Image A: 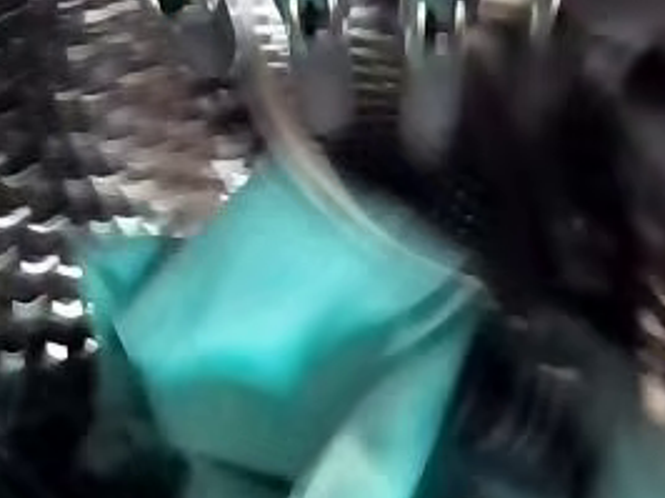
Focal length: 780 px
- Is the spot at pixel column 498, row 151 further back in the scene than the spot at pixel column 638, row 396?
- yes
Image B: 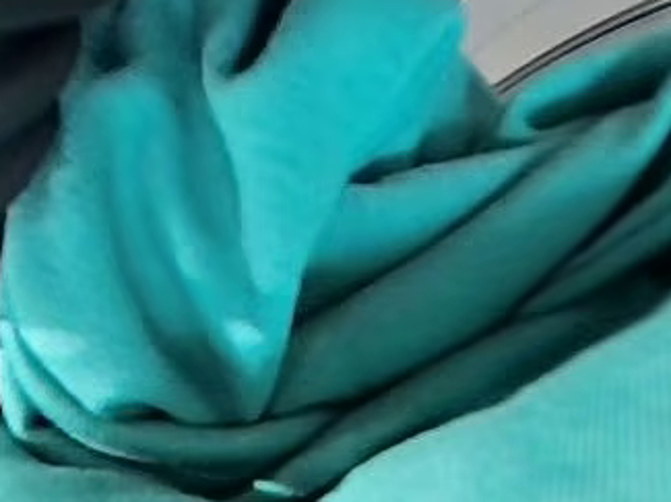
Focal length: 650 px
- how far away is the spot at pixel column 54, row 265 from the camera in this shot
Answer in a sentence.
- Measured from the camera, the spot at pixel column 54, row 265 is 7.3cm away.
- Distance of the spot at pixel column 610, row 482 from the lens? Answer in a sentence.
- From where the picture was taken, the spot at pixel column 610, row 482 is about 8.0cm away.
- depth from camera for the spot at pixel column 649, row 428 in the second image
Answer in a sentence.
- Along the camera's viewing axis, the spot at pixel column 649, row 428 in the second image is 8.2cm out.
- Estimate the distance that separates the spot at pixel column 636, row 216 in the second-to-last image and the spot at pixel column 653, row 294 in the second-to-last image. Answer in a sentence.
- A straight line from the spot at pixel column 636, row 216 in the second-to-last image to the spot at pixel column 653, row 294 in the second-to-last image would be 1.4cm long.
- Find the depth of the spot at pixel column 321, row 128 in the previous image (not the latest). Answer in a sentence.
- The spot at pixel column 321, row 128 in the previous image (not the latest) has a depth from the camera of 13.4cm.
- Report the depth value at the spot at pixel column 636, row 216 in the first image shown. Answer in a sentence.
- The z-distance from the camera to the spot at pixel column 636, row 216 in the first image shown is 13.6cm.
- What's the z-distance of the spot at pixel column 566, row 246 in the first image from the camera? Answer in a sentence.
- Seen from the camera, the spot at pixel column 566, row 246 in the first image lies at a depth of 14.2cm.
